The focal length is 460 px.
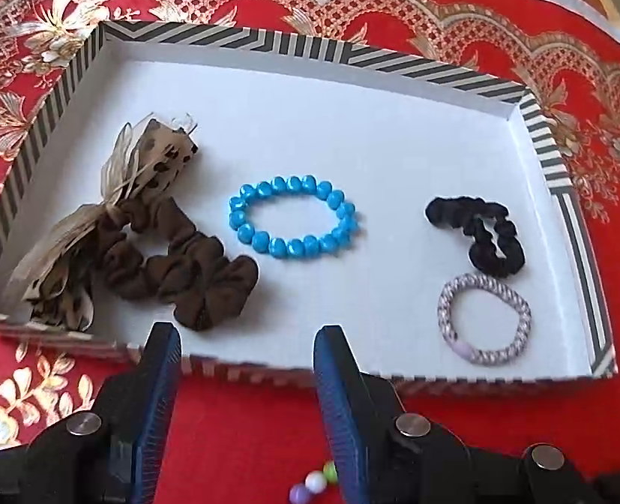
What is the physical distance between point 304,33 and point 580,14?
33.9 cm

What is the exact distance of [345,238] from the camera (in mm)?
251

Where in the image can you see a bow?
(131,250)

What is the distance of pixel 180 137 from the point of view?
0.237m

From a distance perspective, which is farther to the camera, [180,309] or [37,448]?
[180,309]

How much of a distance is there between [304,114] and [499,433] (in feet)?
0.759

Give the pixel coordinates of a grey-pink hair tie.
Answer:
(483, 317)

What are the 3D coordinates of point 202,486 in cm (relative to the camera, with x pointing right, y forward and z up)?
(-4.4, 18.2, -10.4)

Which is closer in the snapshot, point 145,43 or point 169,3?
point 145,43

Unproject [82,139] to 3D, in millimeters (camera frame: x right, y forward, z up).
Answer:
(-141, 258, 71)

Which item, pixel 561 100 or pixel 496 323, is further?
pixel 561 100

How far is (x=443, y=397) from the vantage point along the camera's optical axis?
221mm

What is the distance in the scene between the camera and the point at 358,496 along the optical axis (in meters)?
0.072

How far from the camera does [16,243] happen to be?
0.657ft

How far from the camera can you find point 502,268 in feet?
0.844

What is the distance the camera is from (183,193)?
254mm

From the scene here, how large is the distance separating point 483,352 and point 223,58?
258mm

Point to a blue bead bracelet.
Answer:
[292,220]

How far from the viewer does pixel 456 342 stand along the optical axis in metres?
0.232

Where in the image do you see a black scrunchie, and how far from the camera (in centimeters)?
[480, 227], 26.5 centimeters
